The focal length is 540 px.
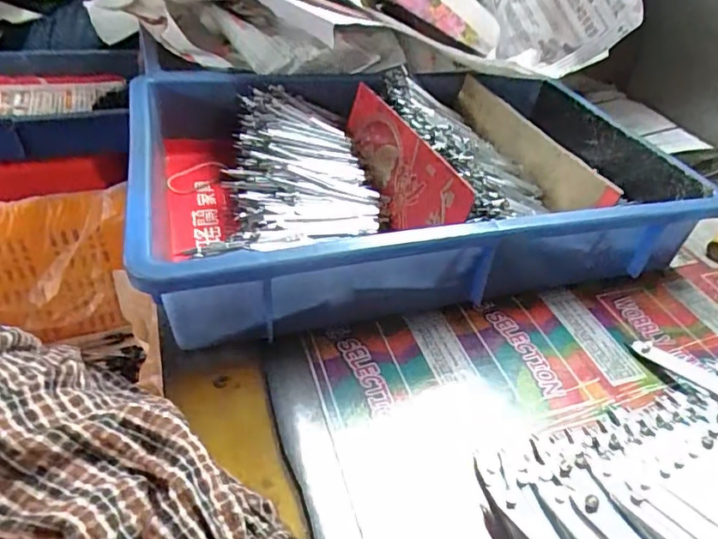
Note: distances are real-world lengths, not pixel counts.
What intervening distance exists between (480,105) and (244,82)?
0.756 feet

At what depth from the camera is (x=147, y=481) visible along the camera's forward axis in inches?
8.70

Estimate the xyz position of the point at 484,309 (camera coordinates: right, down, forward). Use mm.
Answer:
(94, 30, 394)

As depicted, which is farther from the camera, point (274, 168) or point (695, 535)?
point (274, 168)

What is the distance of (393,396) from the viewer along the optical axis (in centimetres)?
33.5

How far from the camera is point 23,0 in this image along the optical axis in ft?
3.77

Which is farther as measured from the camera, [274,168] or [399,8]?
[399,8]

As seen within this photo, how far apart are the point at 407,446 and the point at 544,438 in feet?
0.27

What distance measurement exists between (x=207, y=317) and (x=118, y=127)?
1.907ft

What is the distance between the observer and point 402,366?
35.2 cm

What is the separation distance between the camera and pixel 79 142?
0.82m

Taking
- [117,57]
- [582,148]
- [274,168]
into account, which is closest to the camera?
[274,168]

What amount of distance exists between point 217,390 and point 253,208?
156mm

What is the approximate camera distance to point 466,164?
41.5 cm

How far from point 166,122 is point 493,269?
1.111 ft

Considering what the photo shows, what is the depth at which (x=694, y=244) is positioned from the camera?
478mm

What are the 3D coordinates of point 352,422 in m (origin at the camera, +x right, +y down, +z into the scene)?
(-0.003, 0.090, 0.318)

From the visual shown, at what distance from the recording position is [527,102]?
0.60 metres

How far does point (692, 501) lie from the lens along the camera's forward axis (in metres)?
0.25

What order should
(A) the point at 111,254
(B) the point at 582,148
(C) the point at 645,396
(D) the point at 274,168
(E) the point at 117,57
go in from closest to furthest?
(C) the point at 645,396
(D) the point at 274,168
(B) the point at 582,148
(A) the point at 111,254
(E) the point at 117,57

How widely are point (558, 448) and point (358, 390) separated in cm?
12.2

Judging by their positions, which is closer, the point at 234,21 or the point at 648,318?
the point at 648,318

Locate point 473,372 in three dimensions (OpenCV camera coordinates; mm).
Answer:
(77, 68, 352)
